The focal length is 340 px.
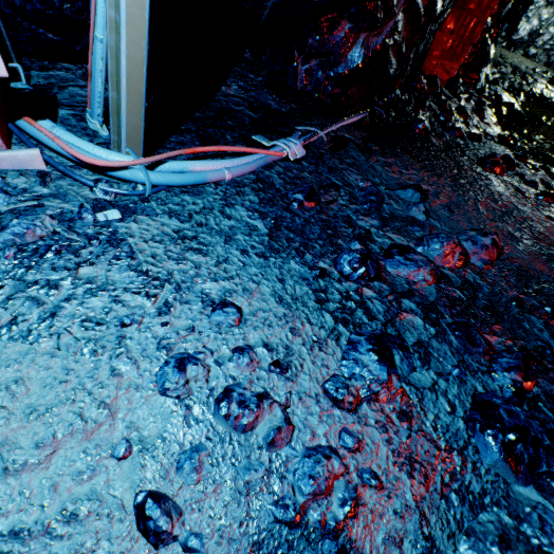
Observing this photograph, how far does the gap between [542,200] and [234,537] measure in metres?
3.94

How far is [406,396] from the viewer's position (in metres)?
1.40

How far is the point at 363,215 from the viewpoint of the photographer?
7.37 feet

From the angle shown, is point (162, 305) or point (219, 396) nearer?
point (219, 396)

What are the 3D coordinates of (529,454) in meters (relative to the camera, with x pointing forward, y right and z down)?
(1.35, 0.98, 0.68)

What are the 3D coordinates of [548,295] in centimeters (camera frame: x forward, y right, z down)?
(221, 175, 11)

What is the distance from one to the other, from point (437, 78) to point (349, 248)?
13.4 ft

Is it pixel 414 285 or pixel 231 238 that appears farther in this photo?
pixel 414 285

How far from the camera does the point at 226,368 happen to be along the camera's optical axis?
1278mm

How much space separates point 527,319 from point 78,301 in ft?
7.59

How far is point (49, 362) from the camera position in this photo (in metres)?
1.14

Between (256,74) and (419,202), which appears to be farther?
(256,74)

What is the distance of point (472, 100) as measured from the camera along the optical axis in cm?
516

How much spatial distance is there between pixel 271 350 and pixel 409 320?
0.77 m

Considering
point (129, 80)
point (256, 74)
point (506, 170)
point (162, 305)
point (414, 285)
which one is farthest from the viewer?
point (506, 170)

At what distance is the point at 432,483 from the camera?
1.23 metres

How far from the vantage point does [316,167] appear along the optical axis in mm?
2530

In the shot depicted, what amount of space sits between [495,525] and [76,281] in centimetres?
175

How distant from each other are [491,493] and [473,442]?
0.17 m

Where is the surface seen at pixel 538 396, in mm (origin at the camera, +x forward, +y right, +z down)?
(1580, 1195, 543)

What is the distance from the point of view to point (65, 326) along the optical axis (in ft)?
4.00

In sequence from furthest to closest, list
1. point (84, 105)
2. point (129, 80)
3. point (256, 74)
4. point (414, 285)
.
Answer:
1. point (256, 74)
2. point (84, 105)
3. point (414, 285)
4. point (129, 80)

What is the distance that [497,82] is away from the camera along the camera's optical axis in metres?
8.15
